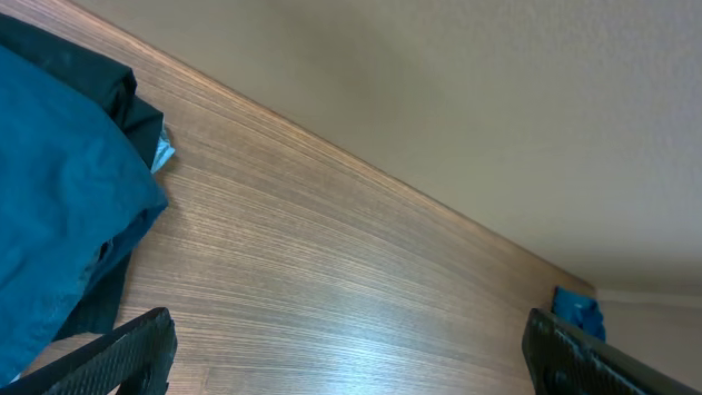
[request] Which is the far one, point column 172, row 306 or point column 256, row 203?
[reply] It's point column 256, row 203.
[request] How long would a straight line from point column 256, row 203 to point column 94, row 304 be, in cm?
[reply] About 17.4 cm.
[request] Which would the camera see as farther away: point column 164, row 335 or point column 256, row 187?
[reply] Point column 256, row 187, by depth.
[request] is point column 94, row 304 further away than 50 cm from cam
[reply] no
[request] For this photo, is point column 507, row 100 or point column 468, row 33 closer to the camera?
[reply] Point column 468, row 33, I think.
